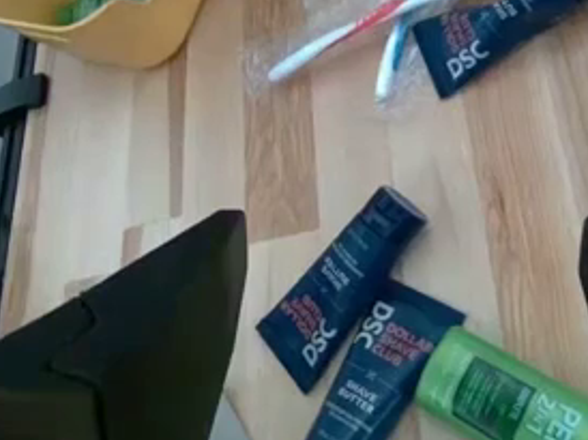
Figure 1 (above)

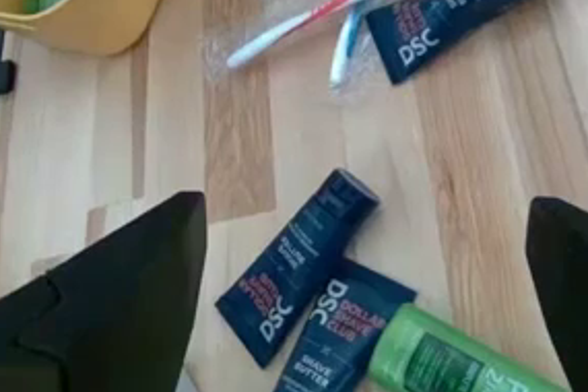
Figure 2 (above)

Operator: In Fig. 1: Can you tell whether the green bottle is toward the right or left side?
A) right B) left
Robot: A
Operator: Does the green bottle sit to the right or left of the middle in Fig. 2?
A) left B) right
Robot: B
